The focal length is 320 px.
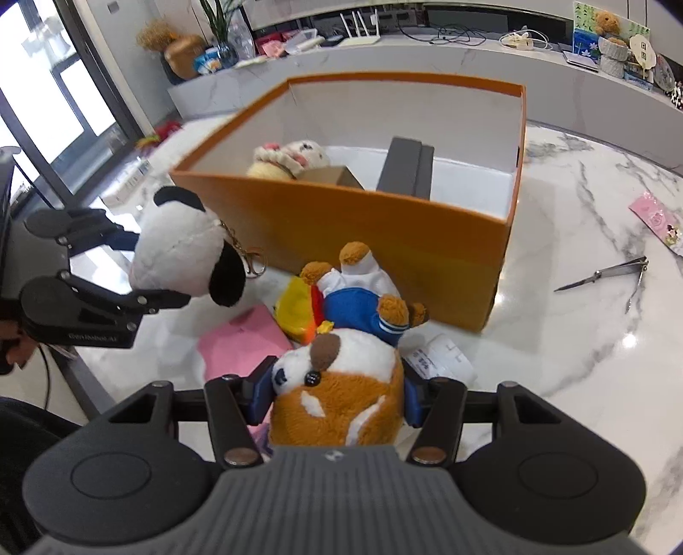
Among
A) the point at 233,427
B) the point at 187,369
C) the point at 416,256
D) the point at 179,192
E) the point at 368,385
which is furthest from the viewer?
the point at 187,369

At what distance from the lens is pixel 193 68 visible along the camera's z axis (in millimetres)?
1747

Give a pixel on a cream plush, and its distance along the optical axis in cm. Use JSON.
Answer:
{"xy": [290, 157], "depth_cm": 30.3}

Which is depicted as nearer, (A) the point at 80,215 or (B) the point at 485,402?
(B) the point at 485,402

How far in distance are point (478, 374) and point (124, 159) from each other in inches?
117.09

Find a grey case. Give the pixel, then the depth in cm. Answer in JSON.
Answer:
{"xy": [405, 170], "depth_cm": 20.2}

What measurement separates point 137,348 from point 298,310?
20.3cm

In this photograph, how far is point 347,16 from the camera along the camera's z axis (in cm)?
121.4

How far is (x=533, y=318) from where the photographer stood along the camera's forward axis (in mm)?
223

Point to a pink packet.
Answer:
[658,217]

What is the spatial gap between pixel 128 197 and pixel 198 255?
49.8cm

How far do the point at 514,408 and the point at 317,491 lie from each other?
5.9 cm

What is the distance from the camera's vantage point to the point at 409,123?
334 mm

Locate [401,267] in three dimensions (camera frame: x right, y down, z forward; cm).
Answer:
(4.3, -1.3, 20.9)

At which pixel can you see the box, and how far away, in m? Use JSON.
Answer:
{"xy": [362, 226], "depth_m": 0.194}

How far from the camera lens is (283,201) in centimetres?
21.3

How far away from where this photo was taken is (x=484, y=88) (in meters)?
0.250

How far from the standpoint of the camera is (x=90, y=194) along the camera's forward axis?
6.433 ft

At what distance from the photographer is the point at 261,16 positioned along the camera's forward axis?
142.2 cm

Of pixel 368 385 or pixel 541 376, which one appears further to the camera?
pixel 541 376

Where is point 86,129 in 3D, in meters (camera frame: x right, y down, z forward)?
(-2.169, -1.370, 1.866)
